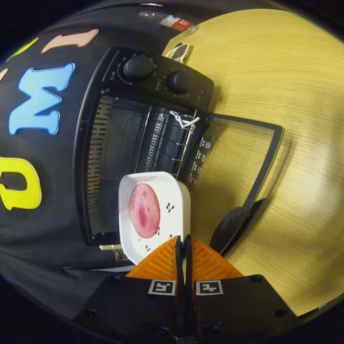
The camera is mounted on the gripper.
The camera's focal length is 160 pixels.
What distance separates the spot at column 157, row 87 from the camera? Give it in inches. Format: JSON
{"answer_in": 6.8}
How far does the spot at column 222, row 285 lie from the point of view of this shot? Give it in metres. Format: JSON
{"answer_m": 0.056}
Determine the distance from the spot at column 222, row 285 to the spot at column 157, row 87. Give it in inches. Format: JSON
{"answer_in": 9.0}
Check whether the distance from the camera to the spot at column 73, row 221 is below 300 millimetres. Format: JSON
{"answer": false}
